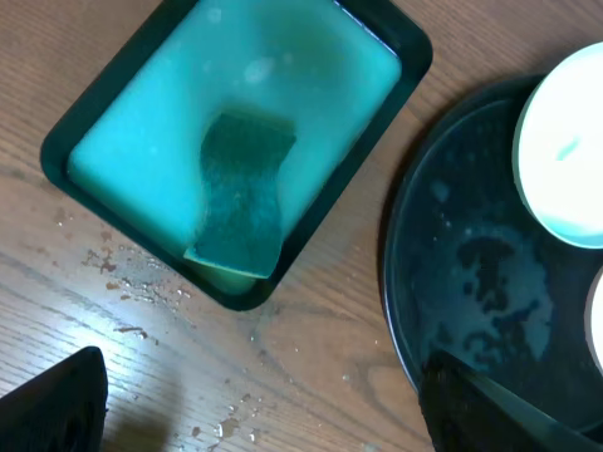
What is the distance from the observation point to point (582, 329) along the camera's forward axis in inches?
16.54

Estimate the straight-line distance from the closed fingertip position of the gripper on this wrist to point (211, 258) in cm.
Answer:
20.3

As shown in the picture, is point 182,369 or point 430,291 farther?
point 430,291

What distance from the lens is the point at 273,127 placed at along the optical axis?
333 millimetres

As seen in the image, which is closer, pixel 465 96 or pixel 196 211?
pixel 196 211

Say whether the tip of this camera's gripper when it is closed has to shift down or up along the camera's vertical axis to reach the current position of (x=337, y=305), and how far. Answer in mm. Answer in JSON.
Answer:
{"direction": "down", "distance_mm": 34}

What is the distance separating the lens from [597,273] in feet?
1.40

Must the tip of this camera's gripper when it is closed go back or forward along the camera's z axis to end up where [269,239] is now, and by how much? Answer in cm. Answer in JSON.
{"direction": "forward", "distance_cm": 20.9}

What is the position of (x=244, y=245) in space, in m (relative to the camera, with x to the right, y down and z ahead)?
(-0.042, 0.014, 0.296)

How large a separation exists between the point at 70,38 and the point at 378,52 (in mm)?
251

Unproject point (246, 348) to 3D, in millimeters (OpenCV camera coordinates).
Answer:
(-45, 100, 329)

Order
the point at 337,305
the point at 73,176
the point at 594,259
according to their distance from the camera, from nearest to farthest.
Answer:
the point at 73,176 → the point at 337,305 → the point at 594,259

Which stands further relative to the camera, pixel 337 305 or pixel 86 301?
pixel 337 305

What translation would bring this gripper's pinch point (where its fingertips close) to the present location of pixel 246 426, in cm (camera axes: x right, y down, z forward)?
(-3.5, 12.9, 23.3)

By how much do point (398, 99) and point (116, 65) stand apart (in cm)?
23.3

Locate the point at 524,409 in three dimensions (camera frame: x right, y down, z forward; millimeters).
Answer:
(36, 30, 69)

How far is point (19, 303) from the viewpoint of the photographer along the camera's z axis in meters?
0.28

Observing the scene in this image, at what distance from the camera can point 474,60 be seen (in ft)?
1.30

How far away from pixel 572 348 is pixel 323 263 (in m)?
0.27

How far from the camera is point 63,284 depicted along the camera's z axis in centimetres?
28.9

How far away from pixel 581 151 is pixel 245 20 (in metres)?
0.33

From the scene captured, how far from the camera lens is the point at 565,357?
41.4cm

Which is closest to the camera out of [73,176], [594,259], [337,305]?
[73,176]

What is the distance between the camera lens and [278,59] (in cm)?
33.5

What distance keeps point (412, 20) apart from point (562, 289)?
289 millimetres

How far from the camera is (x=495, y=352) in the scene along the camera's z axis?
1.287 ft

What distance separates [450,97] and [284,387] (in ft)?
0.98
